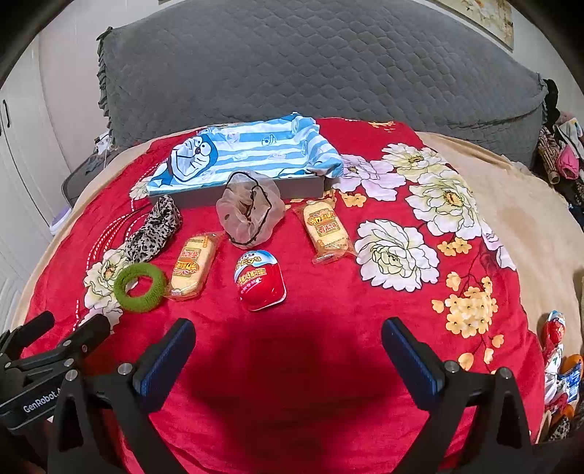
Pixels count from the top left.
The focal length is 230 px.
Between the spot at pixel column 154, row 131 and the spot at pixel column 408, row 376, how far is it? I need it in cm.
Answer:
94.8
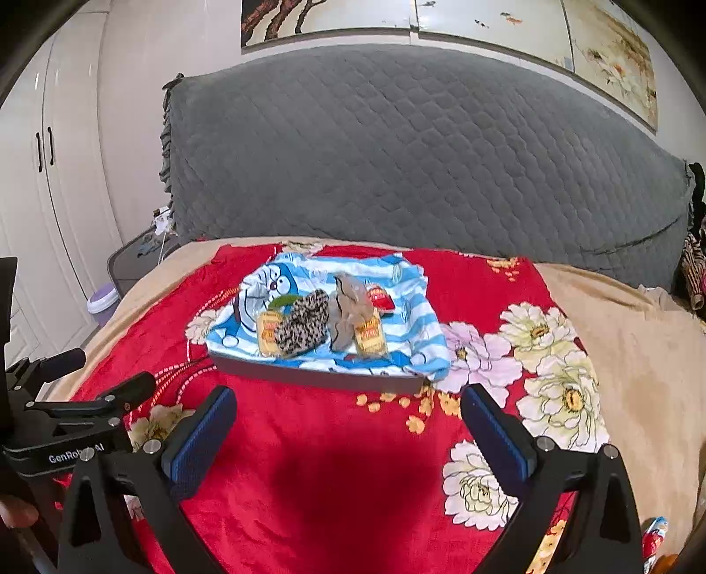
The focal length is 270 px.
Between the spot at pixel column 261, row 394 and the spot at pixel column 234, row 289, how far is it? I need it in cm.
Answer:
25.4
